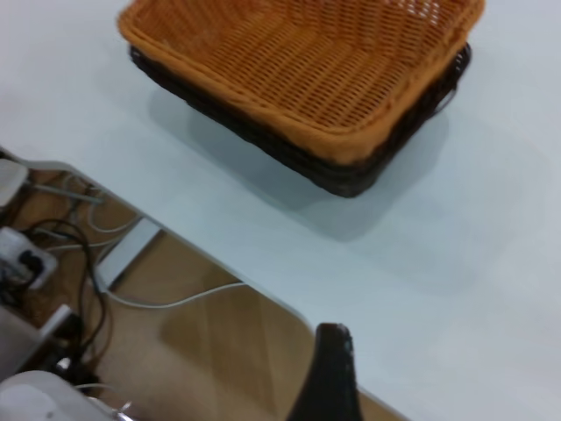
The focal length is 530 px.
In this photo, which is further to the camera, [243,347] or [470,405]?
[243,347]

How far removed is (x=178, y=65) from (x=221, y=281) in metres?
1.079

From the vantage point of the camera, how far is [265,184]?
0.565 m

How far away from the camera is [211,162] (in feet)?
1.916

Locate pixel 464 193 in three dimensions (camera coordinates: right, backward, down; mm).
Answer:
(190, -541, -22)

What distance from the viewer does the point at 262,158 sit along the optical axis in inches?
22.89

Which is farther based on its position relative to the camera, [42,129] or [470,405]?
[42,129]

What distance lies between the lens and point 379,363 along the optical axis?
0.465 metres

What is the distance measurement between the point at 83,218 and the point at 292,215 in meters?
1.265

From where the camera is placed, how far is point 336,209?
0.543 metres

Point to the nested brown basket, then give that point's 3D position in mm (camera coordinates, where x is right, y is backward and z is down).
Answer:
(306, 61), at (33, -573, -164)

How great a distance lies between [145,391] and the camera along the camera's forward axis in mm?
1378

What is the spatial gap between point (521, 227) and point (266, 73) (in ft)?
0.987

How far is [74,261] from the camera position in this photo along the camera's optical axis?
158.2 centimetres

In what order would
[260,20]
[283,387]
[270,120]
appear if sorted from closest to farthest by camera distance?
[270,120] < [260,20] < [283,387]

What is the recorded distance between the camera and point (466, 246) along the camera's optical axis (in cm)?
51.3

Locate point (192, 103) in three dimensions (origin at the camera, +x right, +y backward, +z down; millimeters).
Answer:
(-82, -523, -109)

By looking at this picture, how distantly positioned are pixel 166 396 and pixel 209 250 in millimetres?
962
